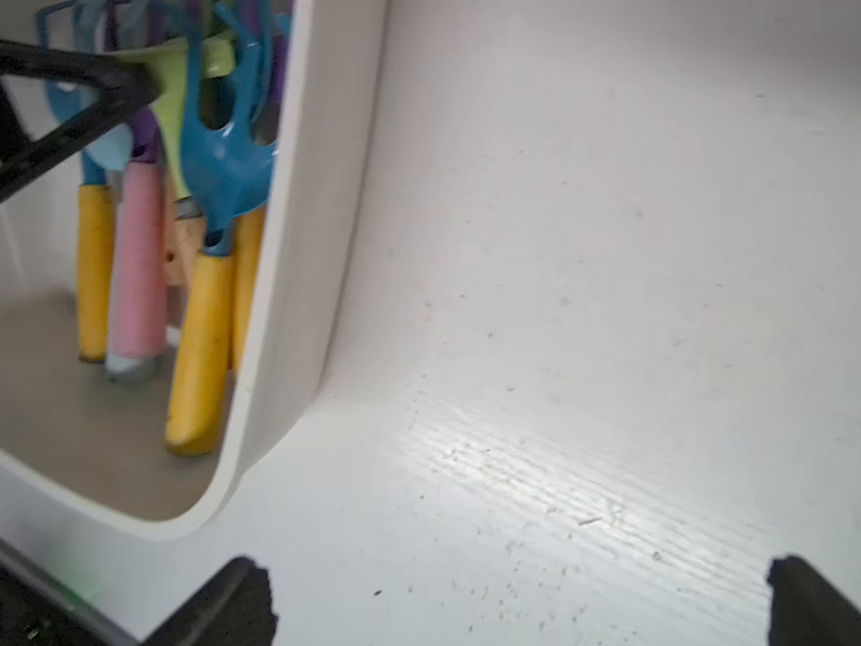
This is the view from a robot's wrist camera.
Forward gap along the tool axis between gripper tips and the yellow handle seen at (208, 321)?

0.179 meters.

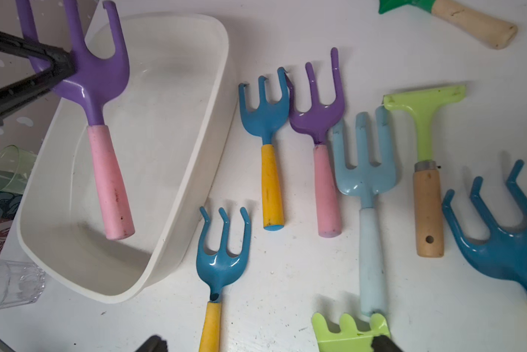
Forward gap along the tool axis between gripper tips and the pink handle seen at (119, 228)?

0.106 meters.

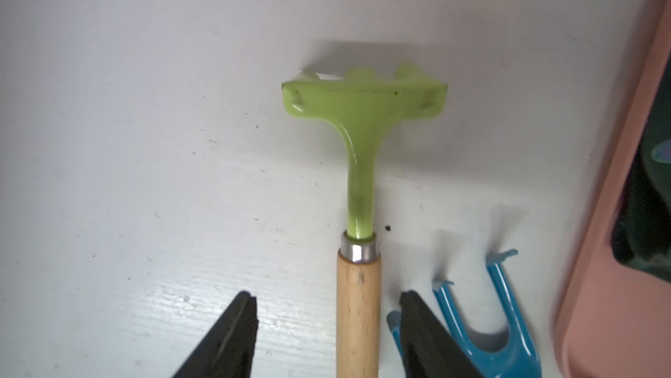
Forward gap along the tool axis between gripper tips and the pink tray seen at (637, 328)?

0.033 meters.

